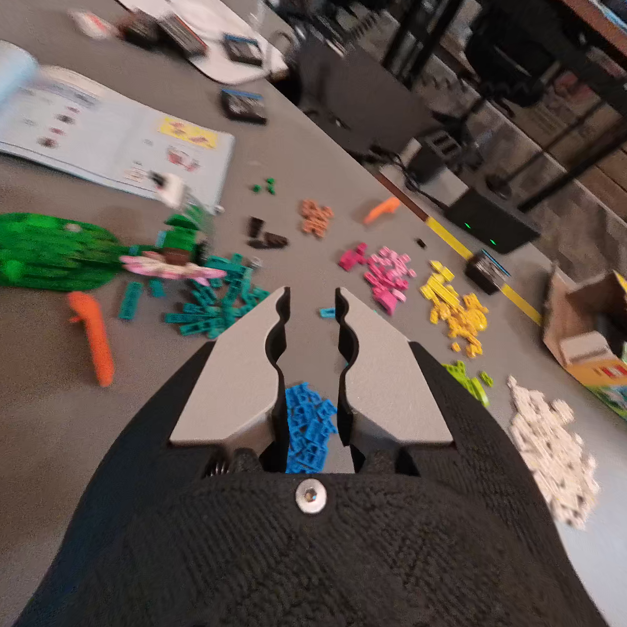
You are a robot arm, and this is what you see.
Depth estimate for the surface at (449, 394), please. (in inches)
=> 2.9 inches.
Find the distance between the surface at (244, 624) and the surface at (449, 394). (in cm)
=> 6.5 centimetres.
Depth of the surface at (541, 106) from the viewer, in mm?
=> 2645 millimetres.
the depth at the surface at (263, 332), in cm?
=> 10.0 centimetres.
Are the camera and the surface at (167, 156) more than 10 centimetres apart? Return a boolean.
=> True
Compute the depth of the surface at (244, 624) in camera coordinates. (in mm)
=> 37 millimetres.
